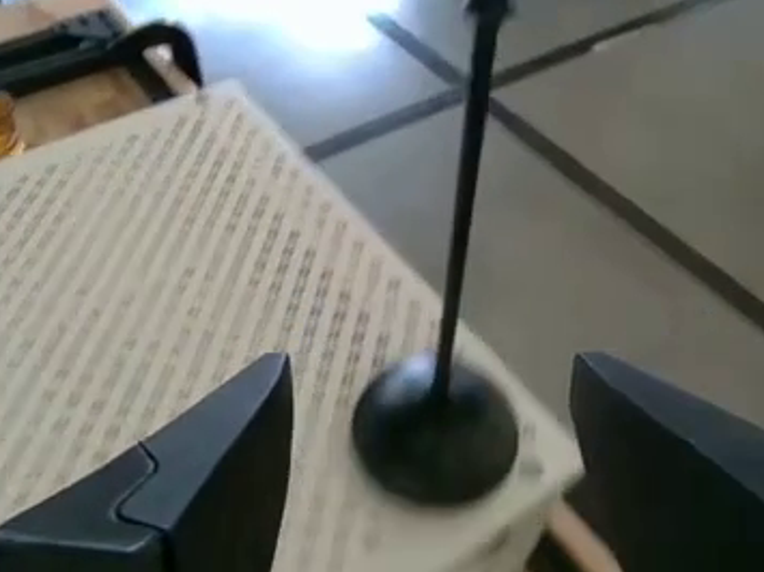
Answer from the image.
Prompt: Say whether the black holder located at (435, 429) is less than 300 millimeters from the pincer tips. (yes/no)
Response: yes

